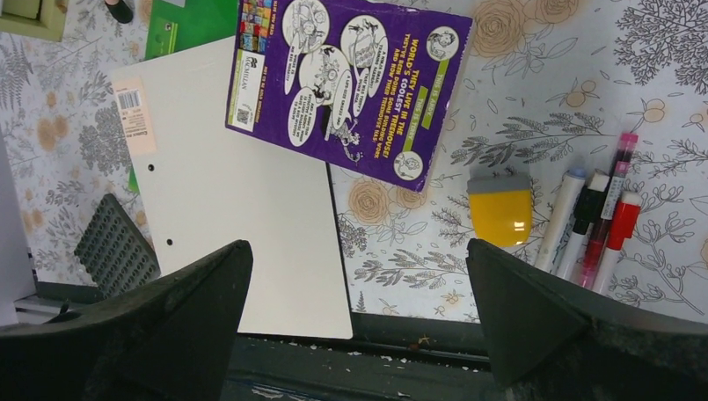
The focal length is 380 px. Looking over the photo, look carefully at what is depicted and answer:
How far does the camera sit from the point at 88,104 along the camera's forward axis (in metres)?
0.495

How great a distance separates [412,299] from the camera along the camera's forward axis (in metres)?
0.343

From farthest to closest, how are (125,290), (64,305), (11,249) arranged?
(11,249) > (64,305) > (125,290)

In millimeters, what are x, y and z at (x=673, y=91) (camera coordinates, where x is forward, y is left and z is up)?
(237, -204, 70)

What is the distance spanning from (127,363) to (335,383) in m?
0.362

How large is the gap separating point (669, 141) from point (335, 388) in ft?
1.185

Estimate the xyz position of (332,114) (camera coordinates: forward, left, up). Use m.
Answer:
(0.316, 0.018, 0.071)

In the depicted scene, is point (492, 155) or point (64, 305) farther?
point (64, 305)

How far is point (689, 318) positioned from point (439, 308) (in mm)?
175

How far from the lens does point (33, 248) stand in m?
0.622

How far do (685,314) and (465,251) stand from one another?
15.2 centimetres

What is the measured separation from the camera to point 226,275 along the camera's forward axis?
0.123 meters

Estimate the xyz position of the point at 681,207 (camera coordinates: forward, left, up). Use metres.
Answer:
(0.246, -0.217, -0.004)

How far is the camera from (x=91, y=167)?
516 millimetres

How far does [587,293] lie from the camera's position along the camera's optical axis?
9.0 centimetres

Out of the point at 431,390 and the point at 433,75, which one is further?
the point at 431,390

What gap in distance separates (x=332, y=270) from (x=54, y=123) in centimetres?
46.4

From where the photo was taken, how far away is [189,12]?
1.270ft

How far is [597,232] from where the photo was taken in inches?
10.31

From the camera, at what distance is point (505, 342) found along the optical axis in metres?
0.109

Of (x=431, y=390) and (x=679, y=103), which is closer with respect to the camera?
(x=679, y=103)

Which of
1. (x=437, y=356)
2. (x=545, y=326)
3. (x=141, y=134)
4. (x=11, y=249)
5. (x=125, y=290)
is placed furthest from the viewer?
(x=11, y=249)

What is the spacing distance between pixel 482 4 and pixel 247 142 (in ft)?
0.788
